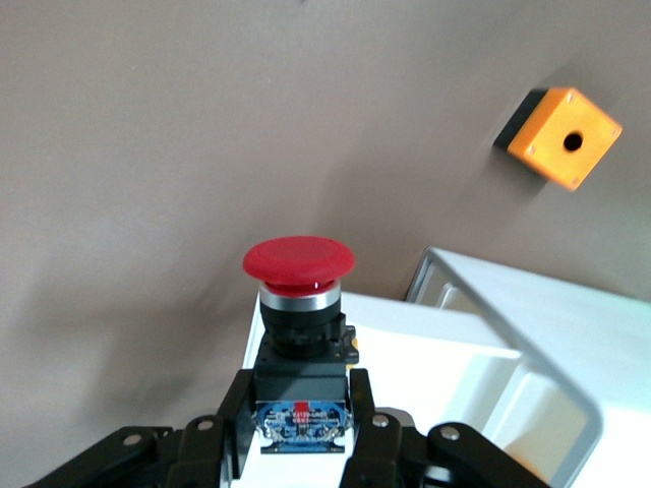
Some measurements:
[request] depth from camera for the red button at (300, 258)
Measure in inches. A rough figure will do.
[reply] About 6 inches.
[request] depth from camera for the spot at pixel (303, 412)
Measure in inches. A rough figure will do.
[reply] About 6 inches.
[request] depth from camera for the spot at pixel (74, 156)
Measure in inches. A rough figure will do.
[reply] About 16 inches.
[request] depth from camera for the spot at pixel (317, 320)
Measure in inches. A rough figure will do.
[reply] About 5 inches.
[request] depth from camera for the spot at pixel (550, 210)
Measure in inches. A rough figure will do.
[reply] About 19 inches.
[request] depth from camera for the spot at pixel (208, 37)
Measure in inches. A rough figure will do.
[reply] About 15 inches.
